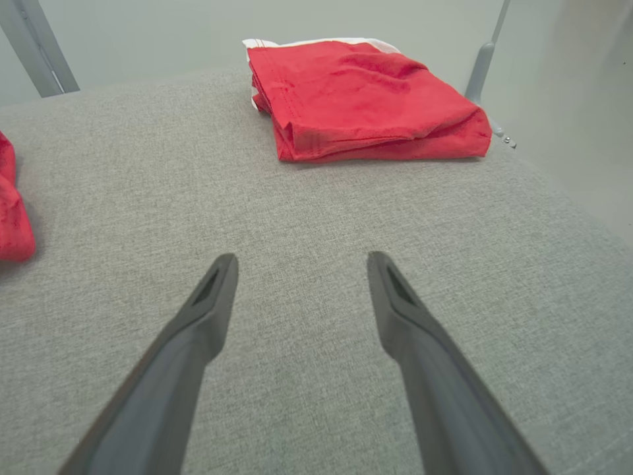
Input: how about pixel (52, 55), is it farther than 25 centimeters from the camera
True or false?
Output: True.
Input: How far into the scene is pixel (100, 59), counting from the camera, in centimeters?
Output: ~53.5 centimeters.
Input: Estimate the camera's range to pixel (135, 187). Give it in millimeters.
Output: ~211 millimeters.
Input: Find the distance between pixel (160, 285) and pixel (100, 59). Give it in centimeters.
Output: ~58.8 centimeters.
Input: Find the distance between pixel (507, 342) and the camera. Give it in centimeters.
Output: ~16.9 centimeters.
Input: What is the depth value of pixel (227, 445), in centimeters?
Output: ~12.9 centimeters.
